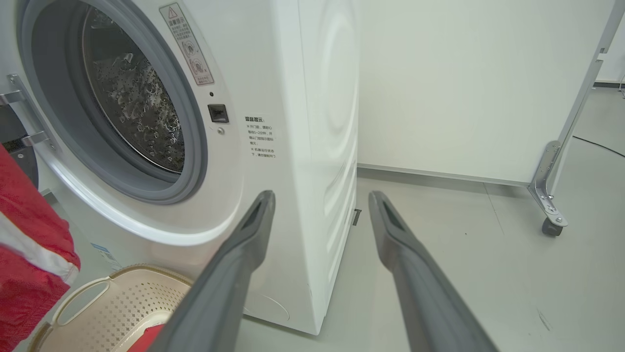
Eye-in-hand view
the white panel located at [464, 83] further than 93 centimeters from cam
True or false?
false
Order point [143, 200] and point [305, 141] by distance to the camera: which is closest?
point [305, 141]
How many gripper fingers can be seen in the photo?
Two
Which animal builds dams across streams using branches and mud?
Beavers build dams across streams using branches and mud.
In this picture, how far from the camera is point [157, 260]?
~50.7 centimeters
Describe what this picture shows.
A robot gripper is in front of an open white front-loading washing machine, with a basket and red fabric at the left and a white panel on a wheeled stand behind.
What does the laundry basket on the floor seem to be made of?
Beige plastic
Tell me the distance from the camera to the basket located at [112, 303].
~49.5 centimeters
